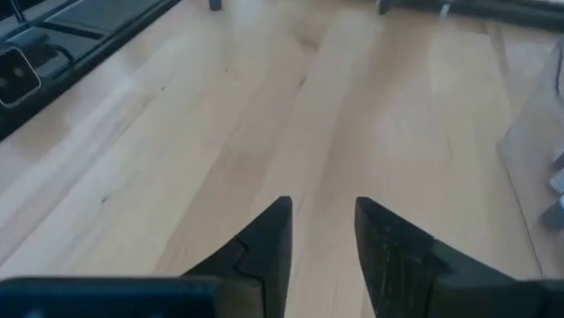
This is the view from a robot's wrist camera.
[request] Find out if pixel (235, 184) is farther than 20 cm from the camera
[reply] Yes.
